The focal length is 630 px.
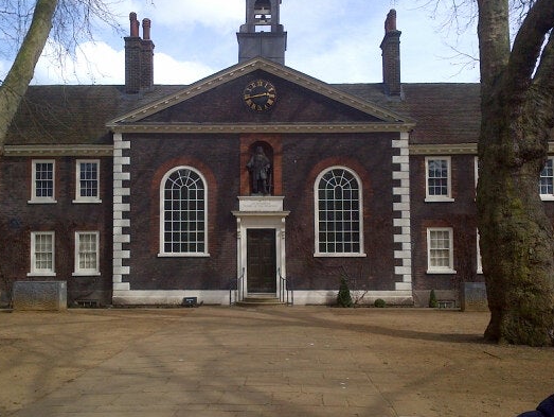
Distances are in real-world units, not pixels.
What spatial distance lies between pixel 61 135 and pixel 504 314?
20.0 meters

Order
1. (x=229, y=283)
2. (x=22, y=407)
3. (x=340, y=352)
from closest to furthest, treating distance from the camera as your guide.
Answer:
1. (x=22, y=407)
2. (x=340, y=352)
3. (x=229, y=283)

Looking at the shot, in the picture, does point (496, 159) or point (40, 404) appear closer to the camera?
point (40, 404)

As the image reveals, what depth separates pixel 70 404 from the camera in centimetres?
704

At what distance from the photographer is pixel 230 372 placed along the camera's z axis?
9136mm

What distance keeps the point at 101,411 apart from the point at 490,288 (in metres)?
8.39

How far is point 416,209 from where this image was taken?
25.4 metres

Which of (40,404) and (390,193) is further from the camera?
(390,193)

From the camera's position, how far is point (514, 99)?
11384mm

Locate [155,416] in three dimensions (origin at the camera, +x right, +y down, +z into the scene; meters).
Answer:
(-1.24, 2.12, 6.34)

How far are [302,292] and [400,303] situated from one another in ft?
12.4

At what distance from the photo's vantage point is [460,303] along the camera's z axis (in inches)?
883

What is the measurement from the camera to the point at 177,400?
23.6 feet

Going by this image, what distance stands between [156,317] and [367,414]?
13.5m

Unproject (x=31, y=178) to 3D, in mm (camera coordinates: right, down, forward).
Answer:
(-10036, -1213, 25361)

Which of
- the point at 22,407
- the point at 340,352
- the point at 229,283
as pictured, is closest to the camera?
the point at 22,407

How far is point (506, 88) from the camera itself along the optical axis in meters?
11.4

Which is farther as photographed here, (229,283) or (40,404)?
(229,283)

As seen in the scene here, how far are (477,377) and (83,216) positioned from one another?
19389mm

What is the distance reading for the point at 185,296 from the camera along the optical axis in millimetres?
23901

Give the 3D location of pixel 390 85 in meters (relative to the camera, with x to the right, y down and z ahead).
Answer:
(5.03, -5.46, 27.96)

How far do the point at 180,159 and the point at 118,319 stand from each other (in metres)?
8.19

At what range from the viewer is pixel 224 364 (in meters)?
9.94
